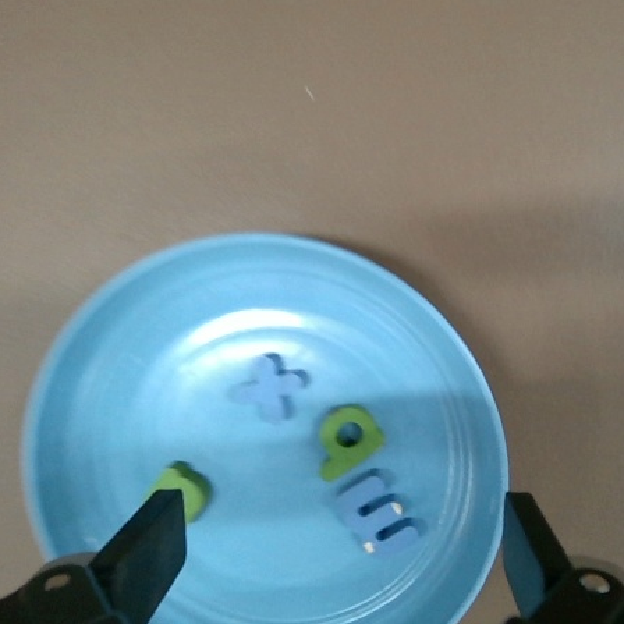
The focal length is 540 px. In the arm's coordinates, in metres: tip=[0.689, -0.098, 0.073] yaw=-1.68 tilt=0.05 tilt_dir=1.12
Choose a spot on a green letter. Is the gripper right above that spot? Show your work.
Green letter: at (347, 440)
Spot straight below the gripper: (360, 454)
Error right in the picture ≈ -0.006 m
Error up in the picture ≈ 0.003 m
Picture right, in the arm's axes = (cos(yaw), sin(yaw)) = (cos(-1.68), sin(-1.68)) = (-0.109, -0.994)
Picture up, in the arm's axes = (-sin(yaw), cos(yaw)) = (0.994, -0.109)
Move = error right * picture right + error up * picture up = -0.006 * (-0.109, -0.994) + 0.003 * (0.994, -0.109) = (0.004, 0.006) m
New position = tip + move = (0.689, -0.098) + (0.004, 0.006) = (0.693, -0.092) m
Length of the move = sqrt(0.004^2 + 0.006^2) = 0.007 m
Lined up (within 0.02 m)? 0.007 < 0.02, so yes
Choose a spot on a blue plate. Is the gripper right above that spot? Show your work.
Blue plate: at (82, 382)
Spot straight below the gripper: (360, 454)
Error right in the picture ≈ -0.118 m
Error up in the picture ≈ 0.032 m
Picture right, in the arm's axes = (cos(yaw), sin(yaw)) = (cos(-1.68), sin(-1.68)) = (-0.109, -0.994)
Picture up, in the arm's axes = (-sin(yaw), cos(yaw)) = (0.994, -0.109)
Move = error right * picture right + error up * picture up = -0.118 * (-0.109, -0.994) + 0.032 * (0.994, -0.109) = (0.045, 0.114) m
New position = tip + move = (0.689, -0.098) + (0.045, 0.114) = (0.734, 0.016) m
Length of the move = sqrt(0.045^2 + 0.114^2) = 0.123 m
Lined up (within 0.02 m)? 0.123 >= 0.02, so no
